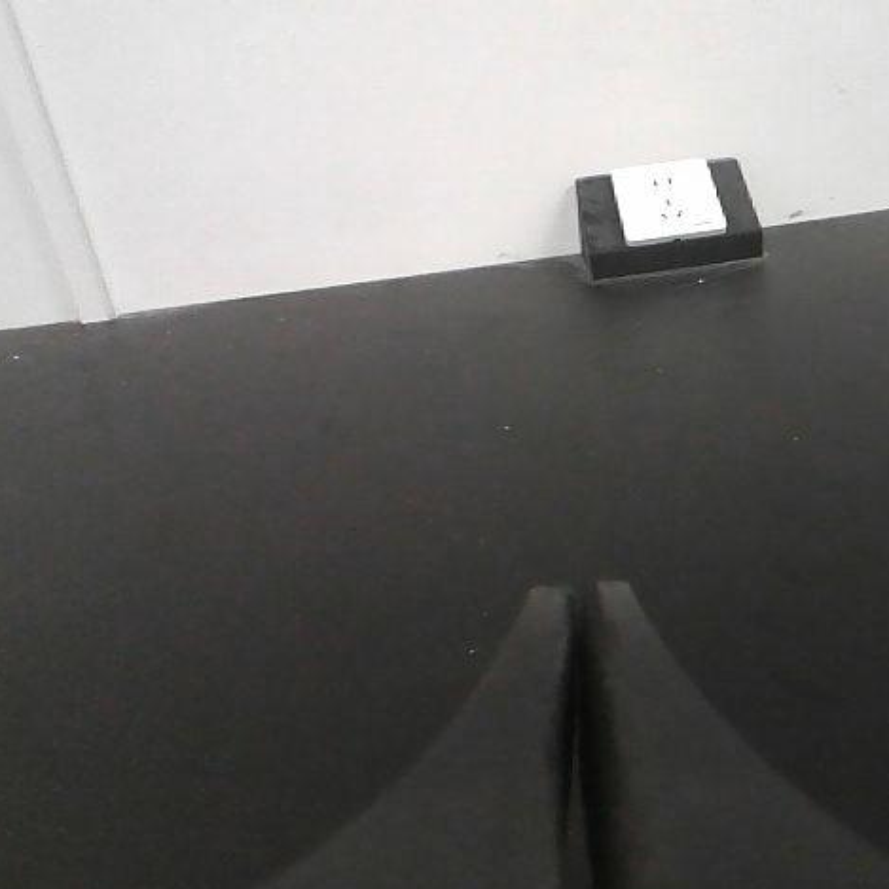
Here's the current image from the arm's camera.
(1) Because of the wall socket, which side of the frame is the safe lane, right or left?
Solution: Left.
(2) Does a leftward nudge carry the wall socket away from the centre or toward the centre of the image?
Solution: Toward the centre.
